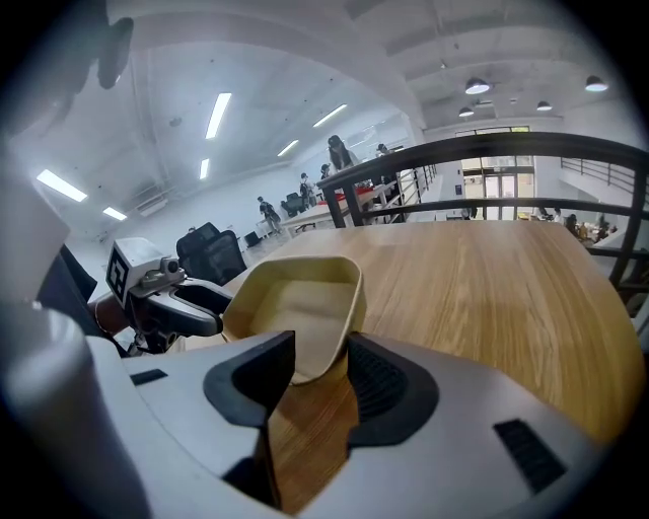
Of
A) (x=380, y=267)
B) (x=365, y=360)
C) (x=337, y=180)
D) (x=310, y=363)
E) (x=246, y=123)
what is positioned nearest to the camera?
(x=365, y=360)

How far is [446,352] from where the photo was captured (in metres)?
0.15

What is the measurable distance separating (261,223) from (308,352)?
5679 mm

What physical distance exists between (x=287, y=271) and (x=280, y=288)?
0.03m

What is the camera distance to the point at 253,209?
4961mm

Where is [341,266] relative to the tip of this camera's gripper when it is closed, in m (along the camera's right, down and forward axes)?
(0.023, -0.043, 0.038)

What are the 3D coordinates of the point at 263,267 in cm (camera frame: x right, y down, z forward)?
(-7.4, 1.4, 17.8)

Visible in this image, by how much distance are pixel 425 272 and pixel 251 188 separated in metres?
5.83

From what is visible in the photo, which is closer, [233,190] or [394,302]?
[394,302]

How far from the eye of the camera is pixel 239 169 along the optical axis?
4.47 meters

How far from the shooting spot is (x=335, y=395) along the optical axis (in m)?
0.16

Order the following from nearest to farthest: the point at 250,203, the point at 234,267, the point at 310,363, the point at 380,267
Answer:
the point at 310,363, the point at 380,267, the point at 234,267, the point at 250,203

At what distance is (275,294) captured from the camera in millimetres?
179

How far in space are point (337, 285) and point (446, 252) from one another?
0.32 meters

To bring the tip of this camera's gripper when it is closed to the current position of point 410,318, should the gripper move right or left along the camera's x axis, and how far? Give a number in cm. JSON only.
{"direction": "right", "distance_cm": 14.5}

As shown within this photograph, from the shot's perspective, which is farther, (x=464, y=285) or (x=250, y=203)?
(x=250, y=203)

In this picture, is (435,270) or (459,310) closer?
(459,310)

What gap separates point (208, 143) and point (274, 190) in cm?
283.5

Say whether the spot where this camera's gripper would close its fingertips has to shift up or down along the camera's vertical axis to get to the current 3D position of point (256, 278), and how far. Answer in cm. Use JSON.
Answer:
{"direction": "up", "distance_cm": 2.5}

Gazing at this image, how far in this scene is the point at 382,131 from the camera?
317.8 centimetres

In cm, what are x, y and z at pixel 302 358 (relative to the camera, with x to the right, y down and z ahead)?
(-2.0, 9.6, 12.7)

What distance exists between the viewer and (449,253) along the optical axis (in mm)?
299

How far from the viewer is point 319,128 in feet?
12.39

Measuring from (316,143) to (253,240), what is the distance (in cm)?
388.6

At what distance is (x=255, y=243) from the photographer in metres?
5.09

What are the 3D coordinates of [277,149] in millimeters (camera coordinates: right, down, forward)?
(-1648, -3707, 4587)

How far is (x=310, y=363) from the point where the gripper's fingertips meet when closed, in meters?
0.05
